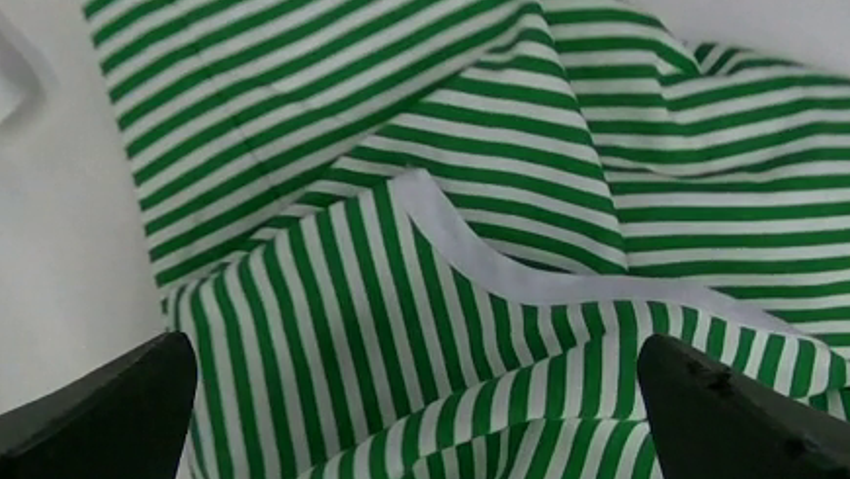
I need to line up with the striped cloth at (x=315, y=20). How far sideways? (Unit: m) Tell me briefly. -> 0.039 m left, approximately.
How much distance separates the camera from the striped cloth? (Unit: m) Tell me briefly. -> 0.261 m, roughly.
